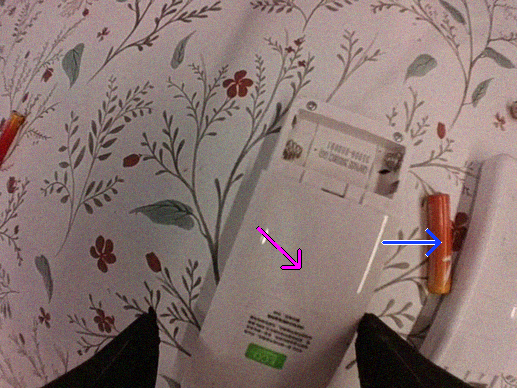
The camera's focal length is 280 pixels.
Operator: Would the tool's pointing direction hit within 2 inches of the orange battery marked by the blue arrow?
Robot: no
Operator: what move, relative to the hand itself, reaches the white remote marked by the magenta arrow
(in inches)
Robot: 0.6 inches to the right, then 0.9 inches up, then 0.4 inches forward
